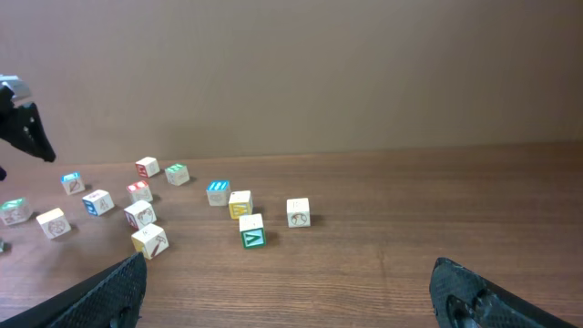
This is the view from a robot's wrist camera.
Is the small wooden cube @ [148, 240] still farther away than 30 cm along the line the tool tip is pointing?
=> No
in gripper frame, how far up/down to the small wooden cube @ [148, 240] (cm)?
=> Move the gripper 17 cm down.
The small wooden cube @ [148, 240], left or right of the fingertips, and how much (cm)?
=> Estimate: 18 cm to the left.
